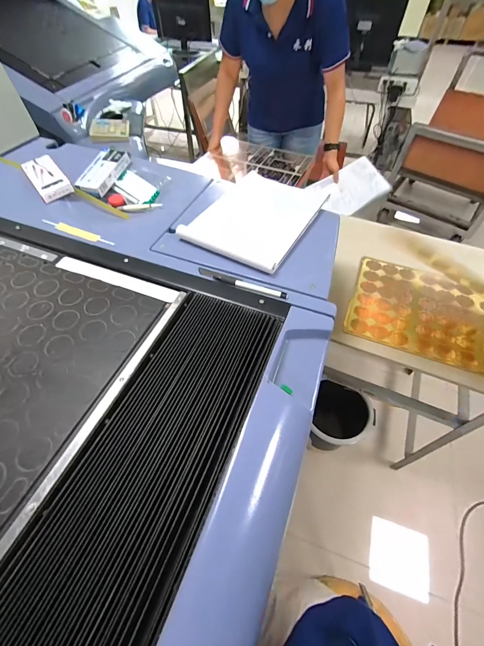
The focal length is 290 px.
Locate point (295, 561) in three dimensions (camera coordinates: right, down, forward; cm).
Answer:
(19.0, 85.5, 105.4)

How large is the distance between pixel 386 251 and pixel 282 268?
20.22 inches

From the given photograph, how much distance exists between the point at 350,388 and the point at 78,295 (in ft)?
2.50

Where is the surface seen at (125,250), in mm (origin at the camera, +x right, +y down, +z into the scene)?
(-234, -146, 590)

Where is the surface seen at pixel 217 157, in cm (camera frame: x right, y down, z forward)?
(-11.7, -78.3, 139.2)

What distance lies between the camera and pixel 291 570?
103.3 centimetres

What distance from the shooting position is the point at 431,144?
5.365ft

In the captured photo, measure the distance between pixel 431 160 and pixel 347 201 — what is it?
93.3 cm

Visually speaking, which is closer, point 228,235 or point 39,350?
point 39,350

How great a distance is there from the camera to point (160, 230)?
0.63m

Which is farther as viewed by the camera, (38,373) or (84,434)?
(38,373)

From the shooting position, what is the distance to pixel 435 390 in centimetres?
115.7

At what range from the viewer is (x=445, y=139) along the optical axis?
159.2cm

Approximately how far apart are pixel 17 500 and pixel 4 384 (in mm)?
163

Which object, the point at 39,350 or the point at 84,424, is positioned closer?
the point at 84,424

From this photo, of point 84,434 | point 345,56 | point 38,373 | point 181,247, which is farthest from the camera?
point 345,56

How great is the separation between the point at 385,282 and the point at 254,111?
40.05 inches

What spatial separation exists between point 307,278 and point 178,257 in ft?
0.82

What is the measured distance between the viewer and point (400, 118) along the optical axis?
6.856ft

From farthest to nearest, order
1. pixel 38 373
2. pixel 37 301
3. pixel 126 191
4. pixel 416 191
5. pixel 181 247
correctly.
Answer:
pixel 416 191 > pixel 126 191 > pixel 181 247 > pixel 37 301 > pixel 38 373

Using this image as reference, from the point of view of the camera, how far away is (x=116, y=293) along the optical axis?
1.708 ft

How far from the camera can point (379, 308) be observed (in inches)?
30.17

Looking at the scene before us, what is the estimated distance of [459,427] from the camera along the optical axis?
808 millimetres
